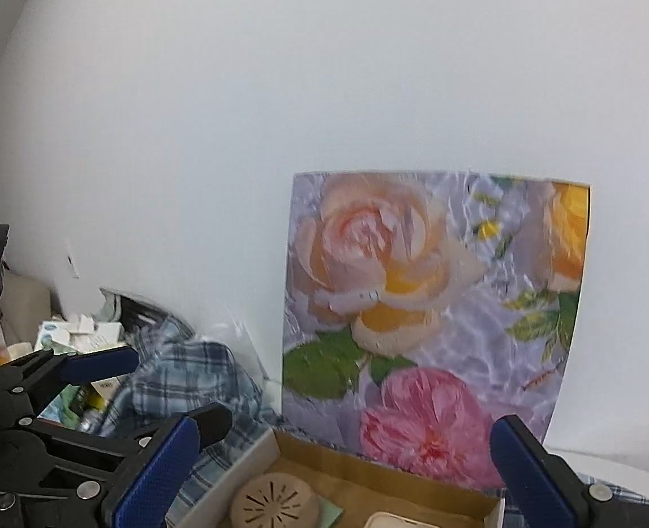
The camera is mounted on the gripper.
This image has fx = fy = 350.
- Estimate how far from the lens the spot at pixel column 72, row 230 is. Round it.
- 0.78 meters
- Where along the depth axis is the spot at pixel column 568, row 124, counting from the camera? Round it.
- 0.23 meters
- How far does the spot at pixel column 274, row 29 lie from the point of view of this shot? Round it.
- 0.35 meters
- How distant is the spot at pixel column 72, row 230 from the spot at pixel column 274, row 29? Round it.
- 0.78 meters
- Could you estimate how far the spot at pixel column 211, row 465 is from the camera? Round it.
- 0.32 meters
- I'm wondering how far the spot at pixel column 406, row 102 is from the spot at pixel column 428, row 175. Round it.
- 0.08 meters
